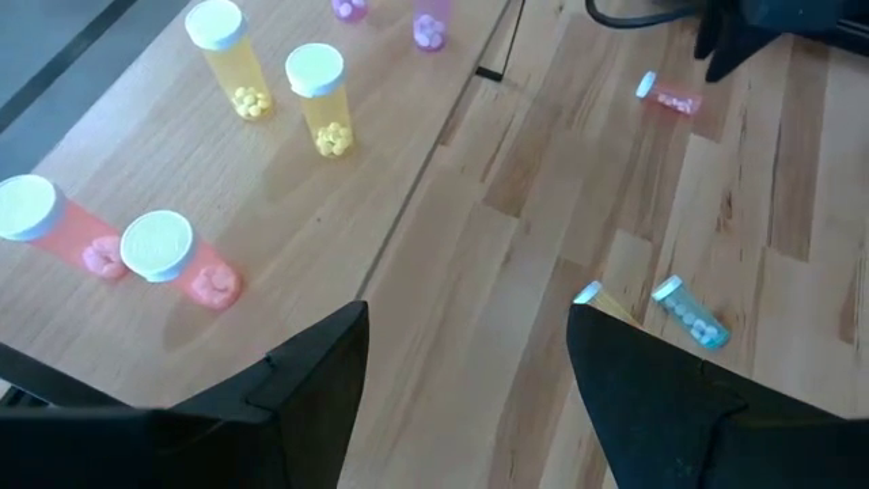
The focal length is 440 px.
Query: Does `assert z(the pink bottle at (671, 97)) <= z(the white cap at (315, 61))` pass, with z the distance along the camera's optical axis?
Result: no
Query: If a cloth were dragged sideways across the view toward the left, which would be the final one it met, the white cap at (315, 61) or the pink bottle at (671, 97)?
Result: the white cap
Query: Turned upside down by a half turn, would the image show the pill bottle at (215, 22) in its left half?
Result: no
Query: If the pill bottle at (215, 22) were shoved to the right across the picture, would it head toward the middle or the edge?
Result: the middle
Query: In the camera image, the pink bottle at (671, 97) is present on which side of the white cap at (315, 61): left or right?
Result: right
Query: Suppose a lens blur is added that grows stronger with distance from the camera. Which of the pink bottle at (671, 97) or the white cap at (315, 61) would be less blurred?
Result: the white cap
